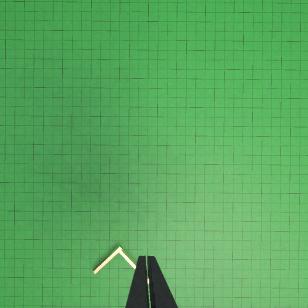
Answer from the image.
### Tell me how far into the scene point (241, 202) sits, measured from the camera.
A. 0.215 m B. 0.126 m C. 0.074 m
A

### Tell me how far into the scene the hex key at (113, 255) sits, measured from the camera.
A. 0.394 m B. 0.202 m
B

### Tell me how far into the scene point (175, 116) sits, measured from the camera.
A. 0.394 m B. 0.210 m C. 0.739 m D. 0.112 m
B

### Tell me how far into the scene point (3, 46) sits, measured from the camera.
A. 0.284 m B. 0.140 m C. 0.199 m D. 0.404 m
C

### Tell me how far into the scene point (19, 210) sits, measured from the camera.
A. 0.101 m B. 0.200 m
B

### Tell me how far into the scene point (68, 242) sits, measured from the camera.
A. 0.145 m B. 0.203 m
B

